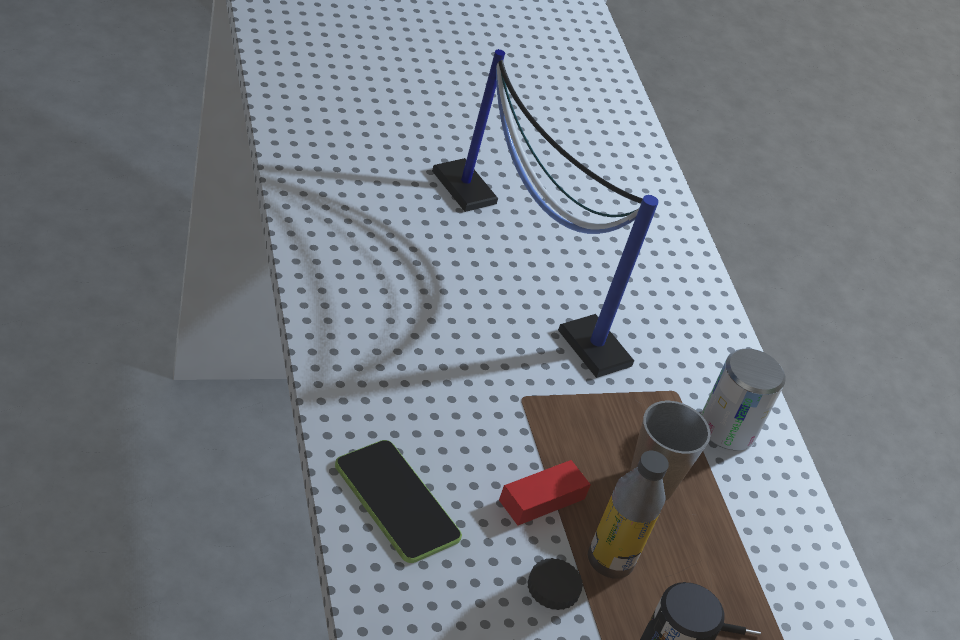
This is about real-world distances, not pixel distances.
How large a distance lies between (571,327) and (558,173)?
1.080 feet

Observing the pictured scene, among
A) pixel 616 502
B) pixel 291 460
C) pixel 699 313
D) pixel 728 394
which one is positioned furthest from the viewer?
pixel 291 460

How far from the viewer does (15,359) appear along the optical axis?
296.1 cm

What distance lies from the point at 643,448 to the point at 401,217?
1.680 feet

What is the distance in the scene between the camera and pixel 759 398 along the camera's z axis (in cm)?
179.3

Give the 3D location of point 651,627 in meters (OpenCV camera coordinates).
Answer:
(0.173, 0.310, 1.541)

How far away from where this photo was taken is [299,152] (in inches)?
82.36

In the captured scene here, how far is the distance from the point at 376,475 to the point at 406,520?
0.068 metres

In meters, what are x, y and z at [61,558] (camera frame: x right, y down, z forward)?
(-0.729, 0.415, 2.664)

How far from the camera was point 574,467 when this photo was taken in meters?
1.749

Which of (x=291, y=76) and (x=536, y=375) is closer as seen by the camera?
(x=536, y=375)

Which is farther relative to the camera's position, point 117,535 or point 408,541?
point 117,535

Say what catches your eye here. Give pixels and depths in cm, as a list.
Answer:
- can (743,398): 179.7 cm
- block (544,492): 171.2 cm

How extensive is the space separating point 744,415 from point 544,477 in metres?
0.264

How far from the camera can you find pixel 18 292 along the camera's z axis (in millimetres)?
3087

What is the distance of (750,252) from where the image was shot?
12.087 ft

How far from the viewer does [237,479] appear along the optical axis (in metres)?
2.868

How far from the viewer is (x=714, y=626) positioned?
151.0cm
